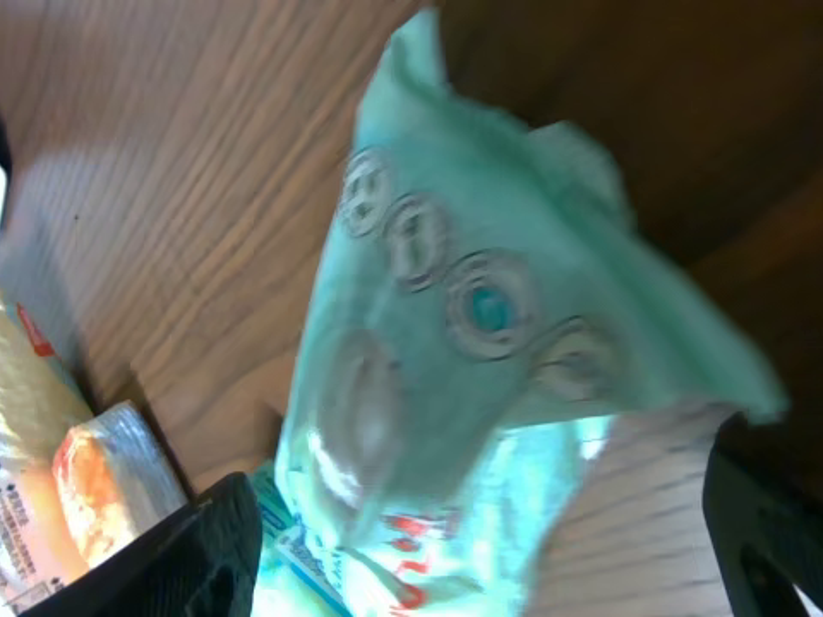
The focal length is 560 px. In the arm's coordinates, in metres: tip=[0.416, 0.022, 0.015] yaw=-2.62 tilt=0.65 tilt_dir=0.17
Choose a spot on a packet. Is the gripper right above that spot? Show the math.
Packet: at (6, 405)
Going straight down, the gripper lands at: (467, 509)
Gap right in the picture ≈ -0.233 m
Gap up in the picture ≈ -0.037 m (as if seen from straight overhead; perspective puts the point's pixel above the landing spot)
Picture right, in the arm's axes = (cos(yaw), sin(yaw)) = (cos(-2.62), sin(-2.62)) = (-0.867, -0.498)
Picture up, in the arm's axes = (-sin(yaw), cos(yaw)) = (0.498, -0.867)
Move = gap right × picture right + gap up × picture up = -0.233 × (-0.867, -0.498) + (-0.037) × (0.498, -0.867) = (0.184, 0.148) m
New position = tip + move = (0.416, 0.022) + (0.184, 0.148) = (0.600, 0.170) m
Length of the move = √(0.184² + 0.148²) = 0.236 m
Lined up (within 0.02 m)? 0.236 ≥ 0.02, so no
